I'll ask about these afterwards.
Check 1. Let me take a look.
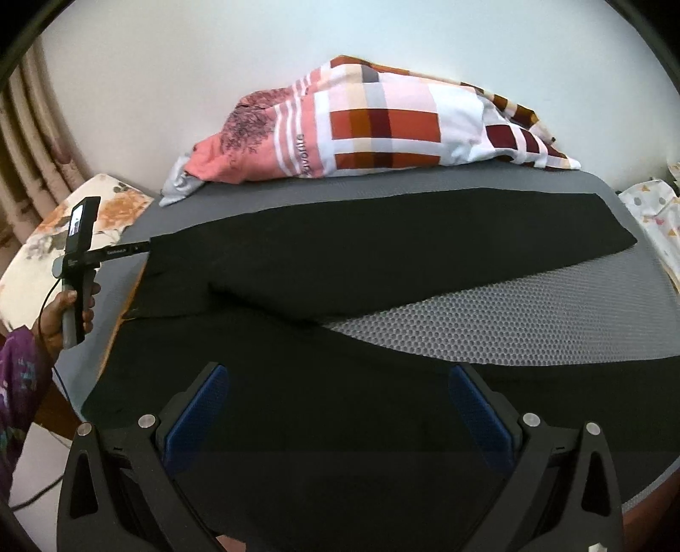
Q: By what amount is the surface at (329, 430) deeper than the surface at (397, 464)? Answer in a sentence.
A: Compared with the surface at (397, 464), the surface at (329, 430) is farther from the lens by 1.0 in.
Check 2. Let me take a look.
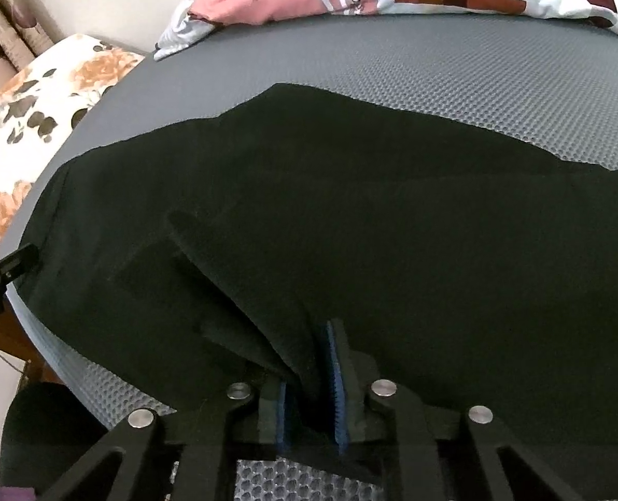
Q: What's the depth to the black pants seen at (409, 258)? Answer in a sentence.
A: The distance between the lens and the black pants seen at (409, 258) is 5.4 in.
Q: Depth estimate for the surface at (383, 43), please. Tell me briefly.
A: The surface at (383, 43) sits 10.6 in from the camera.
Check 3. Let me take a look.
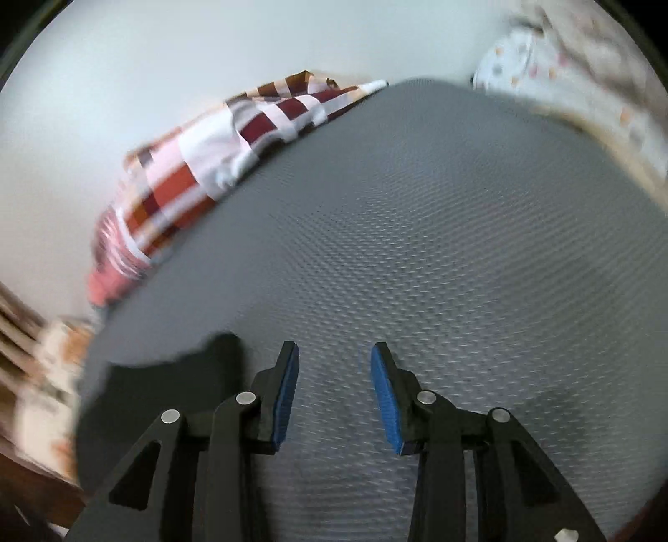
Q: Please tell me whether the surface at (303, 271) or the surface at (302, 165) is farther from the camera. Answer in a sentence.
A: Of the surface at (303, 271) and the surface at (302, 165), the one sitting further away is the surface at (302, 165).
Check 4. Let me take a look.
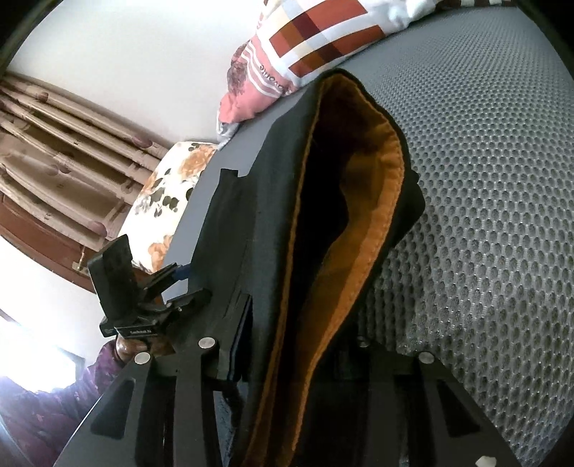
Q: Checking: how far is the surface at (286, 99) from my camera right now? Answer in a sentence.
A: The distance between the lens and the surface at (286, 99) is 14.2 in.
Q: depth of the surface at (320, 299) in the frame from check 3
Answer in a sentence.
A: The distance between the lens and the surface at (320, 299) in the frame from check 3 is 7.2 in.
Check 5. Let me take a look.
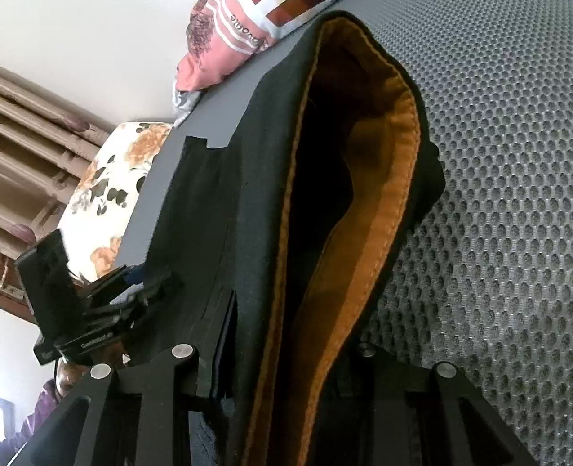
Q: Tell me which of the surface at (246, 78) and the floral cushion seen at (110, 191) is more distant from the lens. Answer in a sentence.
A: Of the surface at (246, 78) and the floral cushion seen at (110, 191), the more remote from the camera is the floral cushion seen at (110, 191).
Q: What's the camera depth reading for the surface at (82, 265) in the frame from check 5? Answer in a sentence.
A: The camera is separated from the surface at (82, 265) in the frame from check 5 by 26.1 in.
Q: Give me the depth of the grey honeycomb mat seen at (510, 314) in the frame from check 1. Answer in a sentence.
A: The grey honeycomb mat seen at (510, 314) in the frame from check 1 is at a depth of 8.2 in.
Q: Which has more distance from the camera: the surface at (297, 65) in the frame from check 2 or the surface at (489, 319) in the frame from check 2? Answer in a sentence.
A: Between the surface at (489, 319) in the frame from check 2 and the surface at (297, 65) in the frame from check 2, the one lying at greater depth is the surface at (297, 65) in the frame from check 2.
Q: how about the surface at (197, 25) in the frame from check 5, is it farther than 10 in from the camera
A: yes
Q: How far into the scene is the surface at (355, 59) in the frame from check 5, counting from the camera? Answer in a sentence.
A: The surface at (355, 59) in the frame from check 5 lies at roughly 2.7 in from the camera.
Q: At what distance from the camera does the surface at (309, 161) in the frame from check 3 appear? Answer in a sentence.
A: The z-distance from the camera to the surface at (309, 161) in the frame from check 3 is 12.1 in.
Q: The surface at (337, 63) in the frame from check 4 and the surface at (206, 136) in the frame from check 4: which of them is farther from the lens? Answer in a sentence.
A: Comparing how far the surface at (337, 63) in the frame from check 4 and the surface at (206, 136) in the frame from check 4 are from the camera, the farther is the surface at (206, 136) in the frame from check 4.
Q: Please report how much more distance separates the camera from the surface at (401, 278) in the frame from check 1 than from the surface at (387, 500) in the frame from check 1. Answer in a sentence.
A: The surface at (401, 278) in the frame from check 1 sits deeper in the scene than the surface at (387, 500) in the frame from check 1, by 4.7 in.
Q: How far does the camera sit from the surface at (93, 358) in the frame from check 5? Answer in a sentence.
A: Seen from the camera, the surface at (93, 358) in the frame from check 5 lies at a depth of 6.6 in.
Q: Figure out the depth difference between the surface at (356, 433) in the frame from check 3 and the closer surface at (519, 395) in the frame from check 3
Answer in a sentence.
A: The depth of the surface at (356, 433) in the frame from check 3 exceeds that of the surface at (519, 395) in the frame from check 3 by 1.2 in.
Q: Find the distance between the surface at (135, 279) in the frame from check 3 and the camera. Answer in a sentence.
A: The surface at (135, 279) in the frame from check 3 appears at a camera distance of 17.5 in.
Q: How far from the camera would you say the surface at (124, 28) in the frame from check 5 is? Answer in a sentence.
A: The surface at (124, 28) in the frame from check 5 has a depth from the camera of 19.6 in.
